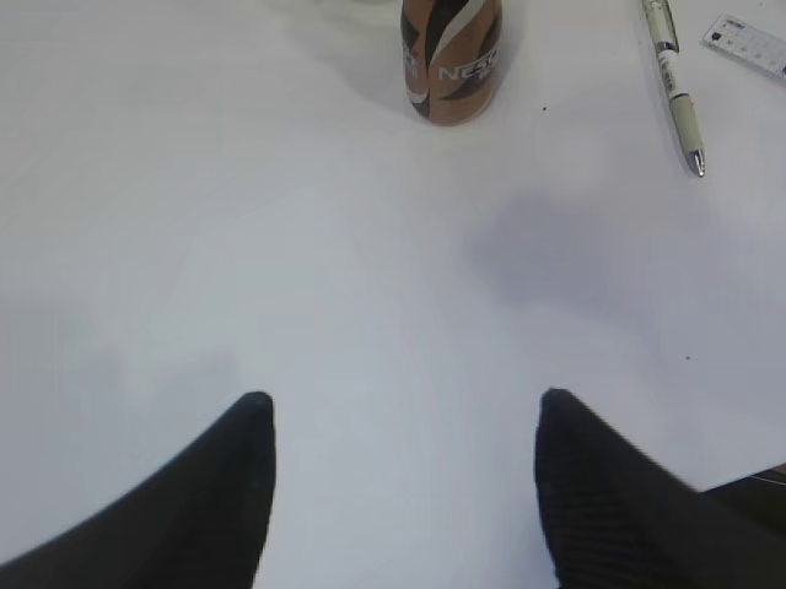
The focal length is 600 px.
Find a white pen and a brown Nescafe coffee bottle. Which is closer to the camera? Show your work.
White pen: pixel (683, 109), depth ≈ 38.5 cm
Brown Nescafe coffee bottle: pixel (451, 36), depth ≈ 30.9 cm
Depths: 30.9 < 38.5
Closer to the camera: brown Nescafe coffee bottle
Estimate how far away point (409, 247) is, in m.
0.38
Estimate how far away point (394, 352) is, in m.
0.37
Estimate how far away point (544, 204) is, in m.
0.38
